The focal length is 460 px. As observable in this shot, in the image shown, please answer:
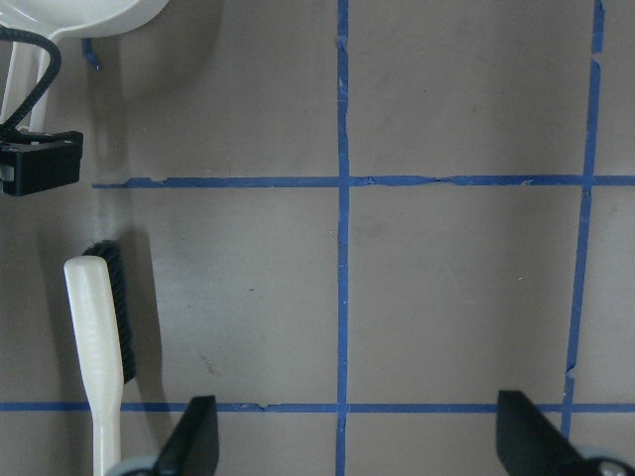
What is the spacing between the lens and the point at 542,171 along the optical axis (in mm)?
449

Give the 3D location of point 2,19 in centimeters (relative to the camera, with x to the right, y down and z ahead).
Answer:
(-28.5, -19.7, 41.1)

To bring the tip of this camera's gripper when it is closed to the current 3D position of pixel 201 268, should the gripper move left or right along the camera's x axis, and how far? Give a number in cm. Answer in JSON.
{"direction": "left", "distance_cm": 13.2}

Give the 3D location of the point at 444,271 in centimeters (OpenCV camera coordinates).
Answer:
(12.6, 3.4, 46.7)

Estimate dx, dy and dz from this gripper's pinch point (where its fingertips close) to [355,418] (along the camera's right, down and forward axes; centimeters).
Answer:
(2.7, 13.6, 33.4)

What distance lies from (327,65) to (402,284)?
0.226m

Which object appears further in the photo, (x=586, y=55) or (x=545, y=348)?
(x=545, y=348)

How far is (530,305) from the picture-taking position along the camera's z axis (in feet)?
1.546

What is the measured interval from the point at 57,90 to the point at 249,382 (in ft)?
1.144

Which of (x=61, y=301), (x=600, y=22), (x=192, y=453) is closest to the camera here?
(x=192, y=453)

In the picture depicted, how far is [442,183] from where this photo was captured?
0.453m

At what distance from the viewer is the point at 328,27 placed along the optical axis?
43.1 cm

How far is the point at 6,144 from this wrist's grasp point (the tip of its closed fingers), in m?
0.292

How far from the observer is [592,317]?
1.549 ft

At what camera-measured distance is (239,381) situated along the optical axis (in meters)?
0.489

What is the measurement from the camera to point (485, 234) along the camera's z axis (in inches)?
18.11

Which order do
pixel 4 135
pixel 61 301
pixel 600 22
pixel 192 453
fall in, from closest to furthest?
pixel 192 453, pixel 4 135, pixel 600 22, pixel 61 301

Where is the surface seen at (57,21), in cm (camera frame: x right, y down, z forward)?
(-24.7, -20.4, 43.2)

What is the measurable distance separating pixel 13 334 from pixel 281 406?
0.292 meters

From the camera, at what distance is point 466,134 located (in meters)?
0.445

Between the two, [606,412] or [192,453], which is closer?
[192,453]

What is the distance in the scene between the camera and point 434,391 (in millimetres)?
488

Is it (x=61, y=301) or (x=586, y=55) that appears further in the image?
(x=61, y=301)

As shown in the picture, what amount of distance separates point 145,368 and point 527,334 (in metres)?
0.401

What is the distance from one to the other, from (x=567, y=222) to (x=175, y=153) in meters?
0.392

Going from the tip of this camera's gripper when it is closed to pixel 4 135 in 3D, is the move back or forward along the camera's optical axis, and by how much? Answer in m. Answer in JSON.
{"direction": "forward", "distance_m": 0.151}

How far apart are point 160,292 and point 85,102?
0.653 ft
